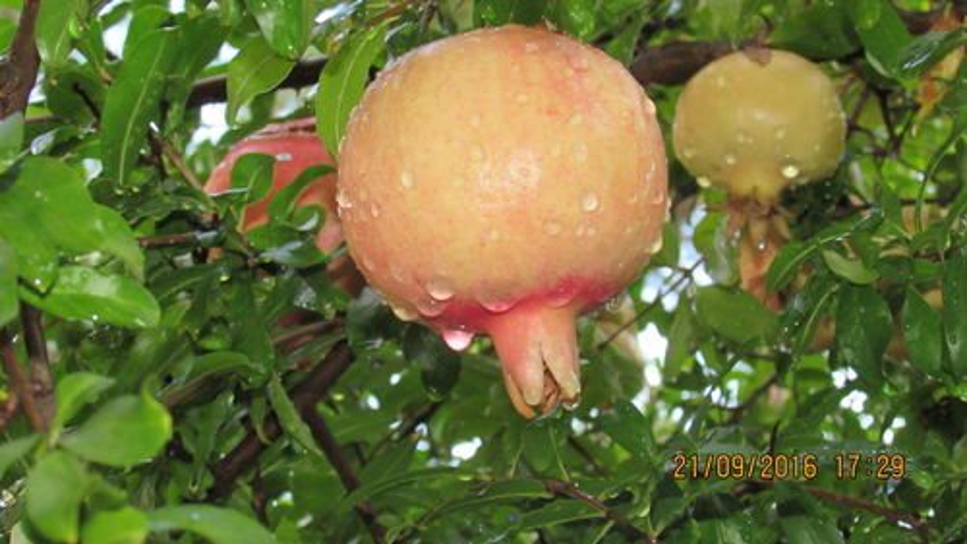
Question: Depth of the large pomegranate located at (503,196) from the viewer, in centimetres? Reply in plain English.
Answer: 48 centimetres or so.

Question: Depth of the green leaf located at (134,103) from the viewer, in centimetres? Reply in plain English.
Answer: 56 centimetres or so.

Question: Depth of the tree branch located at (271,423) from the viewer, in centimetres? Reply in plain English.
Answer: 69 centimetres or so.

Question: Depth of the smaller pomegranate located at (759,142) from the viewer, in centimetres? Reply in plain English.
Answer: 69 centimetres or so.

